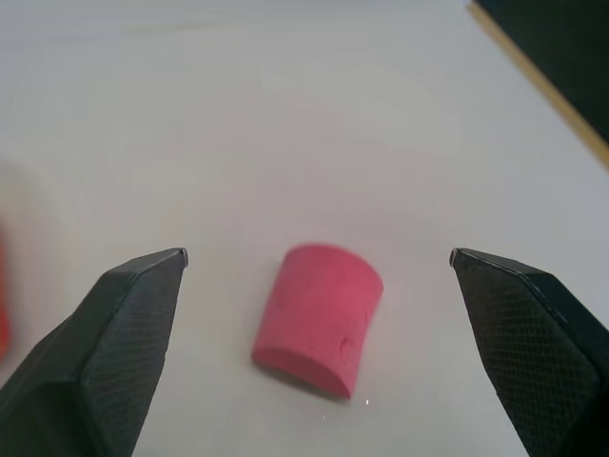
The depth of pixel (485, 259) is 87 mm.
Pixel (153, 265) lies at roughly 81 mm from the camera.
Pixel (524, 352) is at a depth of 70 mm.
